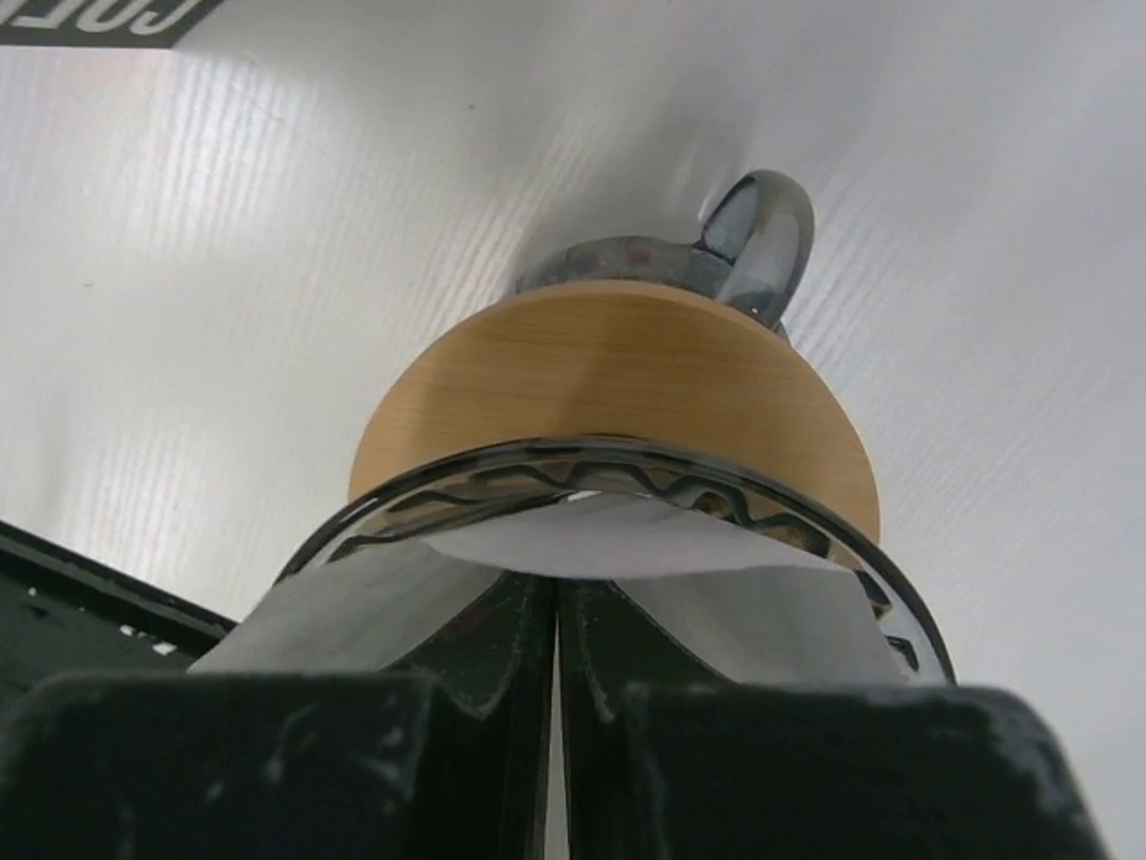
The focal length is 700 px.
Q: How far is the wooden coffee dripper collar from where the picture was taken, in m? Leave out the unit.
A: 0.141
